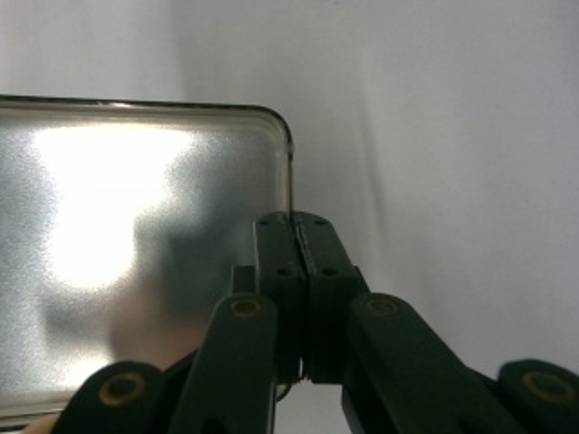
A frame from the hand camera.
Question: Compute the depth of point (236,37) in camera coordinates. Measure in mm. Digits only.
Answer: 172

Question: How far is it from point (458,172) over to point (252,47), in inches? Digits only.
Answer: 3.9

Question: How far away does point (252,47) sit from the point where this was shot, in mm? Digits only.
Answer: 168

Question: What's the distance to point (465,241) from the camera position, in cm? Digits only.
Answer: 13.1

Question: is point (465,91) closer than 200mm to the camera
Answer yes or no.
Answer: yes

